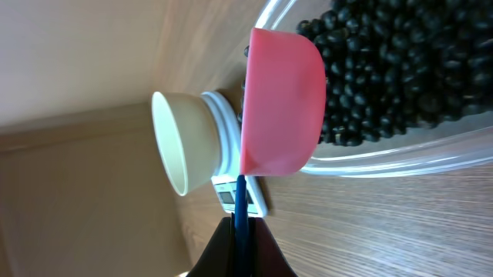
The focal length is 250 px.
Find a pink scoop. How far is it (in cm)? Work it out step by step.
Location: (285, 85)
Edge pixels: (244, 100), (323, 108)
Size in the image = √((323 - 244)² + (108 - 100)²) = 79 px
True size ≈ 3.4 cm
Distance = focal length · true size / size in the image = 250 · 3.4 / 79 = 10.8 cm
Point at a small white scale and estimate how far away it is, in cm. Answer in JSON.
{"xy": [223, 179], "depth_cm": 44.2}
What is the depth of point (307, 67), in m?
0.103
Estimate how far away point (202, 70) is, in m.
0.468
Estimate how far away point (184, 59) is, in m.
0.543
